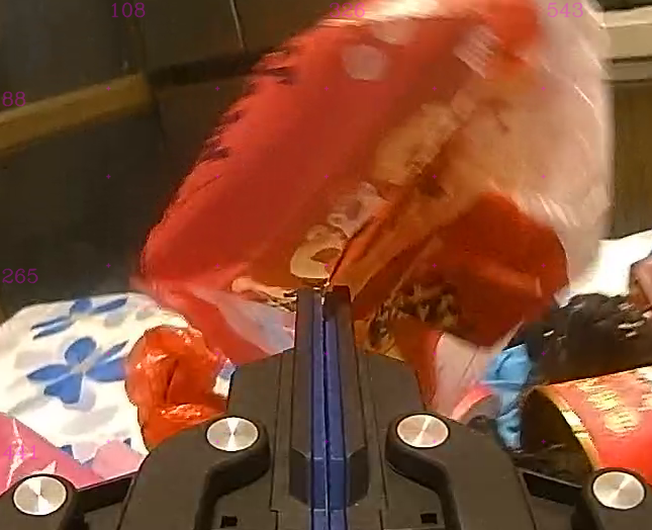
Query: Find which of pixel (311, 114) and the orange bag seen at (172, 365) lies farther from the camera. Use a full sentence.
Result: Depth comparison of pixel (311, 114) and the orange bag seen at (172, 365): the farther is the orange bag seen at (172, 365).
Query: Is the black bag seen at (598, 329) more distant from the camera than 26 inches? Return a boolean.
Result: False
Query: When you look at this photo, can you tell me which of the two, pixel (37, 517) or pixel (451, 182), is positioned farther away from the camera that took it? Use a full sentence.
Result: Between pixel (37, 517) and pixel (451, 182), the one lying at greater depth is pixel (451, 182).
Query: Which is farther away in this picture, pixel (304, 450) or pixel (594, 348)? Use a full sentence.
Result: Measured from the camera, the farther of pixel (304, 450) and pixel (594, 348) is pixel (594, 348).
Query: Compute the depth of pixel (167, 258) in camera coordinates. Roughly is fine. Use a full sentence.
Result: Seen from the camera, pixel (167, 258) lies at a depth of 5 inches.
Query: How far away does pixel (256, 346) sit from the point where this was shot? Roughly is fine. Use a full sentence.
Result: From where the picture was taken, pixel (256, 346) is about 5 inches away.
